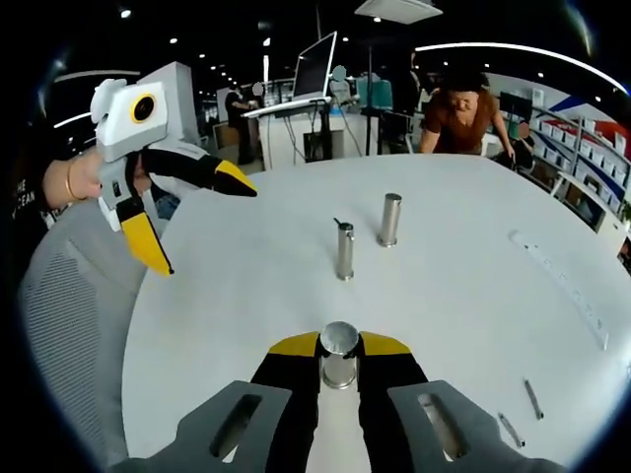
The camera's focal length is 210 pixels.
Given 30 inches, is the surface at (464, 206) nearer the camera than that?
Yes.
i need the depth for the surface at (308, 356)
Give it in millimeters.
81 millimeters.
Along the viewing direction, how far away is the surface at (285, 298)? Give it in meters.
0.194 meters.
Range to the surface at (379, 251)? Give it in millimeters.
243 millimeters.
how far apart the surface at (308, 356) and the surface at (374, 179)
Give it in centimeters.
39.8 centimeters.
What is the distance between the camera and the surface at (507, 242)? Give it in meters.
0.243 meters.
